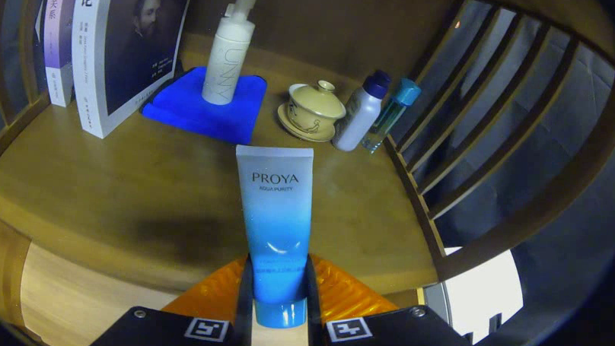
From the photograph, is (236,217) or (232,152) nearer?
(236,217)

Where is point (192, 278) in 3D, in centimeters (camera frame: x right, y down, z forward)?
(-8.6, 9.7, 16.3)

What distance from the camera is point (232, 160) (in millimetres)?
263

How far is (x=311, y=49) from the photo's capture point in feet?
1.128

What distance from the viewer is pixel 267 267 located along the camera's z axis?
125 millimetres

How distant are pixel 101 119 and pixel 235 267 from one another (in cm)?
21.2

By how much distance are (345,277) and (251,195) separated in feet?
0.227

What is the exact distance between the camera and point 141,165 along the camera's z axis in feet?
0.679

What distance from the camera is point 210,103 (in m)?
0.282

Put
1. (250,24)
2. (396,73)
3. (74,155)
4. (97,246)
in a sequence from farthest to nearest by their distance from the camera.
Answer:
(396,73), (250,24), (74,155), (97,246)

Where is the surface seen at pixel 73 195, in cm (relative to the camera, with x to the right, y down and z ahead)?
(-20.8, 3.0, 15.0)

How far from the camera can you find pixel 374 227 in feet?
0.914

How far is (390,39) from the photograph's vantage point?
33.3cm

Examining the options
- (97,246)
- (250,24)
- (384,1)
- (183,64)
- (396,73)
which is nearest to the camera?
(97,246)

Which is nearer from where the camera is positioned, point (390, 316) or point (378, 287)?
point (390, 316)

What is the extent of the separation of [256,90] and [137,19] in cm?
21.6

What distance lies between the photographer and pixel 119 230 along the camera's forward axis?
158 mm

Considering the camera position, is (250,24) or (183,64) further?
(183,64)

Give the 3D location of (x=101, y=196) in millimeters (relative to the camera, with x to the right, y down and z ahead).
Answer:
(-181, 29, 166)

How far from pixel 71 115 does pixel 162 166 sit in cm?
15.7

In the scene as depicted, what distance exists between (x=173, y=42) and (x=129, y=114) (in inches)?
4.86

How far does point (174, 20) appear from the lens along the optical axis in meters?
0.215

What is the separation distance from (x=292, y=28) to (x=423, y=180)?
1.049 feet
